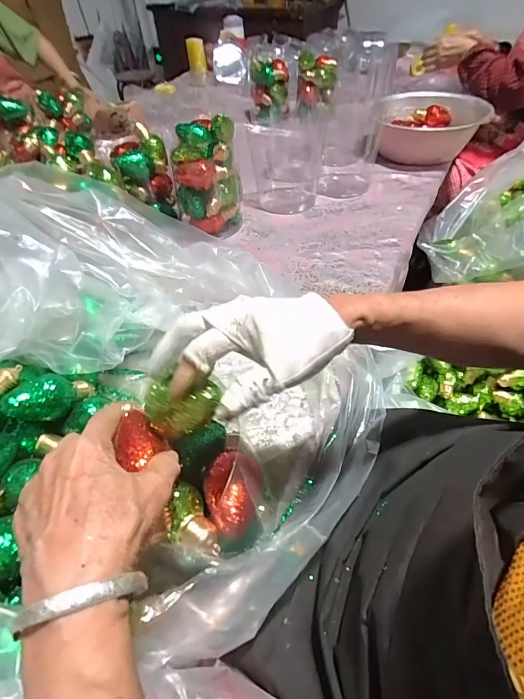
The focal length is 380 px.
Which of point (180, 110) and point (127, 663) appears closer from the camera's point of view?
point (127, 663)

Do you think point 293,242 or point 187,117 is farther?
point 187,117

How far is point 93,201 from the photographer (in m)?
0.495

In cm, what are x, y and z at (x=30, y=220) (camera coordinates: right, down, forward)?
(-29.2, -16.3, 47.4)

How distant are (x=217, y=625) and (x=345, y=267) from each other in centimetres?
53.7

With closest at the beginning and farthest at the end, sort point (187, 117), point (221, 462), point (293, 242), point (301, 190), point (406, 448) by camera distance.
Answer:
point (221, 462) < point (406, 448) < point (293, 242) < point (301, 190) < point (187, 117)

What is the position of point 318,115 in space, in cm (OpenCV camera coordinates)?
(17.2, -72.1, 115.9)

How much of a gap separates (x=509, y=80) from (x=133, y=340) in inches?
42.36

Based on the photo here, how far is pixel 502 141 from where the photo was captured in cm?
108.7

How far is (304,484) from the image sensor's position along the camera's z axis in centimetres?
42.3

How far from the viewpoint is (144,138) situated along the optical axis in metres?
0.717

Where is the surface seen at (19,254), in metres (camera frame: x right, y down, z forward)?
(-0.264, -0.104, 0.410)

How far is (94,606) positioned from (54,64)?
1909 millimetres

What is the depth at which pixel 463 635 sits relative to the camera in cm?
17.8

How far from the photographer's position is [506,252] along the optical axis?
28.76 inches

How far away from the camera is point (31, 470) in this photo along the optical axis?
38.7 centimetres

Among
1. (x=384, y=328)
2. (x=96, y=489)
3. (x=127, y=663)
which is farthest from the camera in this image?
(x=384, y=328)

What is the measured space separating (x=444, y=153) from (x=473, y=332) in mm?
752

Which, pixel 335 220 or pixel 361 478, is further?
pixel 335 220

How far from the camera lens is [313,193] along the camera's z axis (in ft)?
2.802

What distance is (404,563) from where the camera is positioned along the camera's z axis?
237mm

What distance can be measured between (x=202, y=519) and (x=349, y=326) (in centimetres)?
19.1

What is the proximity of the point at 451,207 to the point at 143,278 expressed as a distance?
765 mm
